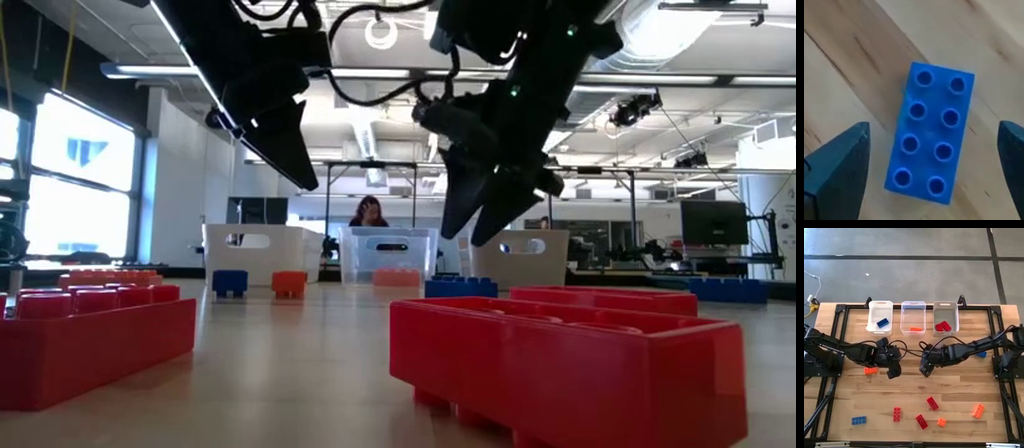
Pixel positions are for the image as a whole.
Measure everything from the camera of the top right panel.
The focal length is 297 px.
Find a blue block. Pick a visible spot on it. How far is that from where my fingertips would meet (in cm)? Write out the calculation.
Where the fingertips would meet: at (938, 133), depth ~ 10.9 cm
Blue block: at (930, 132), depth ~ 14.2 cm
Ahead = object depth - fingertip depth = 14.2 - 10.9 = 3.3 cm
Right of the fingertips ~ -0.1 cm
Down from the fingertips ~ 0.5 cm
Distance = sqrt(ahead**2 + right**2 + down**2) = sqrt(3.3**2 + (-0.1)**2 + 0.5**2) = 3.3 cm
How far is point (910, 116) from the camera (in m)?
0.141
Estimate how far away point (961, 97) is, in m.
0.142
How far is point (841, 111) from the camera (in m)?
0.167
